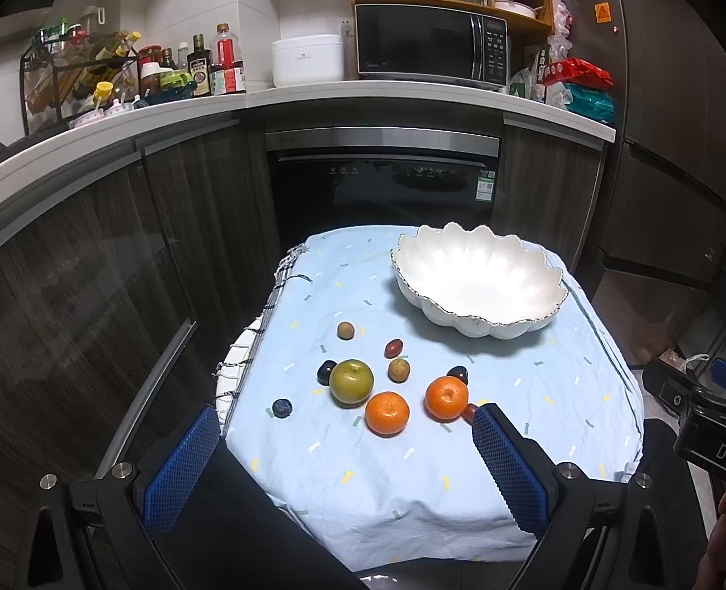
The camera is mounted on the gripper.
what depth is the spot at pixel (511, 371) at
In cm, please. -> 35.9 centimetres
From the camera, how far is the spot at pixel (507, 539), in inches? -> 8.2 inches
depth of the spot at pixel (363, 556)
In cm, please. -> 21.6 centimetres
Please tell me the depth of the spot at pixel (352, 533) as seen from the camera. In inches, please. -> 8.6 inches
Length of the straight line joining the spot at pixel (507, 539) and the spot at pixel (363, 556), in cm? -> 14.2 centimetres
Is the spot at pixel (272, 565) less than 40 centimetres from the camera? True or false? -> True
